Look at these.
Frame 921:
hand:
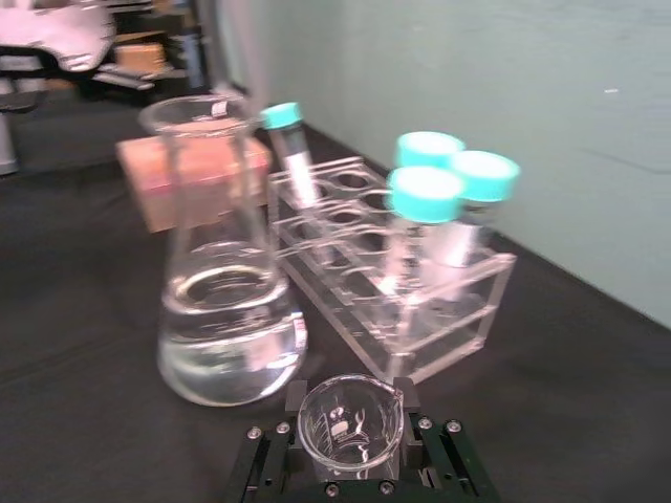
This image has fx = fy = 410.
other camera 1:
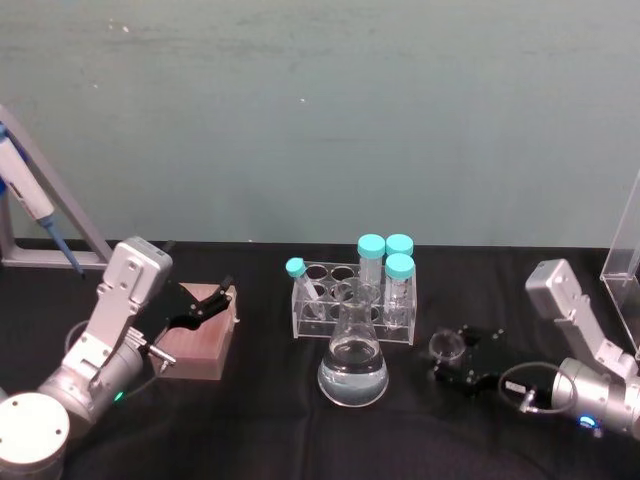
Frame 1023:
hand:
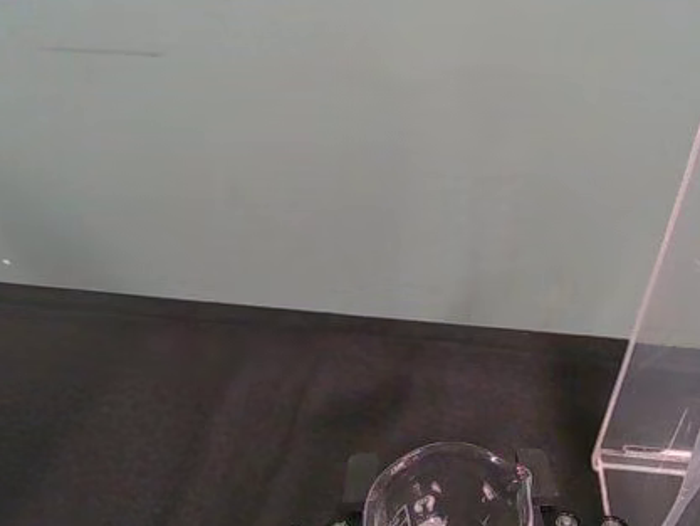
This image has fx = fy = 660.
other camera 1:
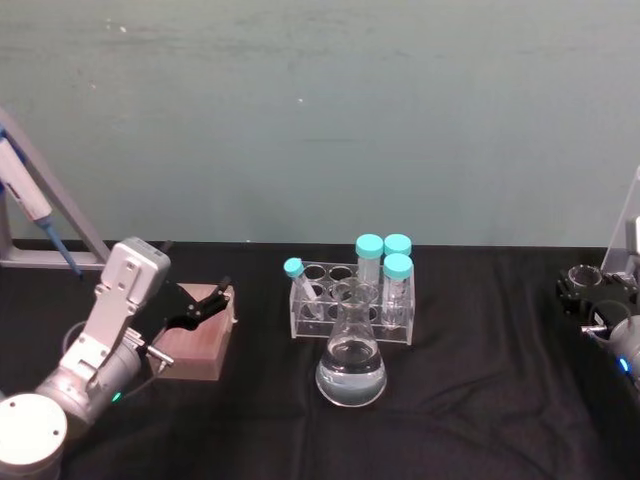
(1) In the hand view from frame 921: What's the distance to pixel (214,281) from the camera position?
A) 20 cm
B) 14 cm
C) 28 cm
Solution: A)
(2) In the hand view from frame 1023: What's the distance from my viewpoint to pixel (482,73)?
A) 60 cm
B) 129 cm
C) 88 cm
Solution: A)
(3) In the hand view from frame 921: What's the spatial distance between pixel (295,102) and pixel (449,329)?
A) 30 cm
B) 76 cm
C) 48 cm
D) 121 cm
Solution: D)
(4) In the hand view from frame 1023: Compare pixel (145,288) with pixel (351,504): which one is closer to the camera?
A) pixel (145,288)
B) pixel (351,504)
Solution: B)
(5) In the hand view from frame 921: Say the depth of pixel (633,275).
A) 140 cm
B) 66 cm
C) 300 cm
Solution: B)
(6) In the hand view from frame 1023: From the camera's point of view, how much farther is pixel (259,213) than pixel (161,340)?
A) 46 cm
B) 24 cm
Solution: A)
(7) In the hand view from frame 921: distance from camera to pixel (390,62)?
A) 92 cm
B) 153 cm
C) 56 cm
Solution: A)
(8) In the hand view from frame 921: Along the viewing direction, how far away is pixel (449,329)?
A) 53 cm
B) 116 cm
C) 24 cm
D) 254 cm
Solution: C)
